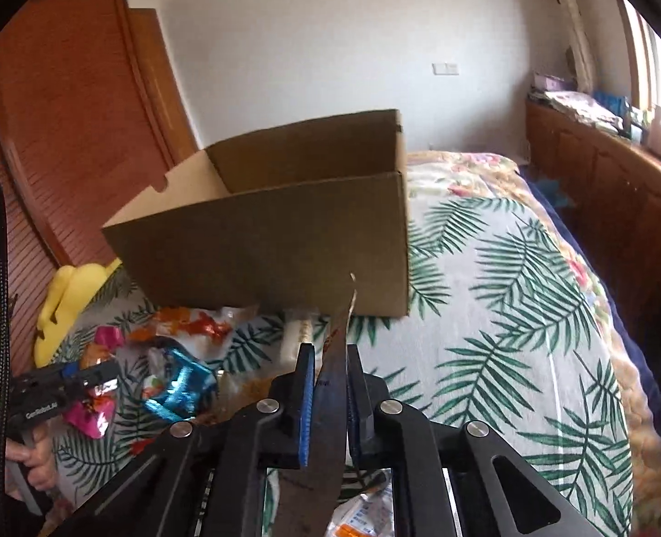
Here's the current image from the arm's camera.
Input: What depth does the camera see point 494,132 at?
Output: Roughly 63.0 inches from the viewpoint.
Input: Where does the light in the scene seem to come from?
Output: Daylight seems to come from a window on the right side.
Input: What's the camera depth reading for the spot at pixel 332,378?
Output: 4.1 inches.
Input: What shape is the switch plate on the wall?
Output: The switch plate is rectangular.
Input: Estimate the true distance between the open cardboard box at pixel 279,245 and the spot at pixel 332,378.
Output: Close to 4.5 inches.
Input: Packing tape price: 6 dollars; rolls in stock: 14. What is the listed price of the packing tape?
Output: The packing tape is listed at 6 dollars.
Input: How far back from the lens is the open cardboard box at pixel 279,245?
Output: Somewhere near 7.6 inches.
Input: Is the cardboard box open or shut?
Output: The cardboard box is open at the top.
